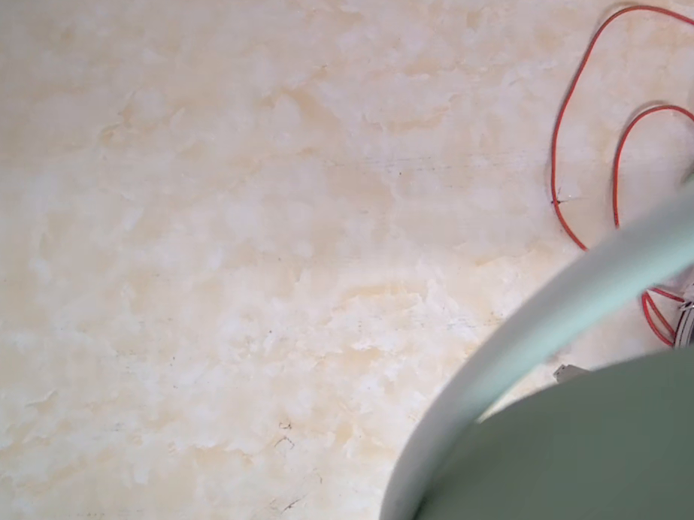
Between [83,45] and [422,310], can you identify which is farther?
[83,45]

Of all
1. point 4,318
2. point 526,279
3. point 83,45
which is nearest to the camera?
point 526,279

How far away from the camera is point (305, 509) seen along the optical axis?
404mm

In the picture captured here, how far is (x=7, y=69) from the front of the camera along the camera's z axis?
511 mm

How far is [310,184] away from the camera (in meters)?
0.46

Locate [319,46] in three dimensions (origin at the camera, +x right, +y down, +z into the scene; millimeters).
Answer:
(-23, -186, 490)

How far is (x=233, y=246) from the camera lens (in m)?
0.46

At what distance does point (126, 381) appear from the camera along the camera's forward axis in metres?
0.44

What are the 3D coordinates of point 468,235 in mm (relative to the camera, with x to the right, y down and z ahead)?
(109, -20, 438)

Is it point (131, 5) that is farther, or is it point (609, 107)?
point (131, 5)

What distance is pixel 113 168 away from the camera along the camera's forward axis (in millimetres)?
481

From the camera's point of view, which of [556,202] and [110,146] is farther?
[110,146]

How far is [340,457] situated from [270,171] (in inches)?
9.49

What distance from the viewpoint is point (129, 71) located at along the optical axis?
1.643 feet

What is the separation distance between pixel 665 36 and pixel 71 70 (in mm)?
559

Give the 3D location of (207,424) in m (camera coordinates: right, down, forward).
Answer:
(-0.113, 0.129, 0.425)

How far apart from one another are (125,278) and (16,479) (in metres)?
0.17

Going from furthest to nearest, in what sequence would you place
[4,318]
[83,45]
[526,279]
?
[83,45]
[4,318]
[526,279]

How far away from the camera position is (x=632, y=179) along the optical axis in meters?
0.43

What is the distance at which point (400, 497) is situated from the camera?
0.263ft

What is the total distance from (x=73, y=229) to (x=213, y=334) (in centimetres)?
15.5

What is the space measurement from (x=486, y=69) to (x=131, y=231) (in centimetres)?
35.0

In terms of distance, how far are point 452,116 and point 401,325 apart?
18.6cm
